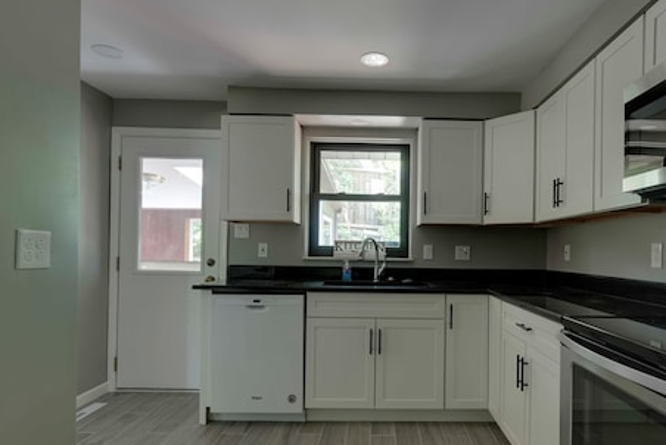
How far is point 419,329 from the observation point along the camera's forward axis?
103 inches

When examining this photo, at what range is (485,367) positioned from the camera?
2.52 meters

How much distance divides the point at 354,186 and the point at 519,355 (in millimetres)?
1959

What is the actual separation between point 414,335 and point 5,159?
2205 millimetres

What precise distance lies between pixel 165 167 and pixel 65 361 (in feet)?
7.82

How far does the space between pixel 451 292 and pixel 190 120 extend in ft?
8.62

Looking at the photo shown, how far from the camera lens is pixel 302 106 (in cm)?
322

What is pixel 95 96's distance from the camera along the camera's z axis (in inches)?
140

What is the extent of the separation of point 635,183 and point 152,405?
3.43 metres

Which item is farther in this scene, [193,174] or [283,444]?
[193,174]

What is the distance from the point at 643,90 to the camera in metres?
1.33

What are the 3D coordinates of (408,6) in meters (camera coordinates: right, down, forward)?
(0.41, -1.11, 2.11)

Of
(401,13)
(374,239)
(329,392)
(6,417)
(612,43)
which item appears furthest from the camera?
(374,239)

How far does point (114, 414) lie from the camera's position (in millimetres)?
3003

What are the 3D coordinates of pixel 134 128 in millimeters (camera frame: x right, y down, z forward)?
(-1632, -769, 3661)

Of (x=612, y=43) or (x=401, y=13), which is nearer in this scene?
(x=612, y=43)

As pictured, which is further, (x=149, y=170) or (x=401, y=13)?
(x=149, y=170)

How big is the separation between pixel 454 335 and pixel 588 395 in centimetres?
138

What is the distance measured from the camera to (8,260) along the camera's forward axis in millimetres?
1314

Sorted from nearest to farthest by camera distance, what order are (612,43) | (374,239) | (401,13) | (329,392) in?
(612,43) < (401,13) < (329,392) < (374,239)

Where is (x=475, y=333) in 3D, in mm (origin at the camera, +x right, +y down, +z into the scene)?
(977, 762, 2559)

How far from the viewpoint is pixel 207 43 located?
267 cm

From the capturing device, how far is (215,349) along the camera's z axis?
2768 millimetres
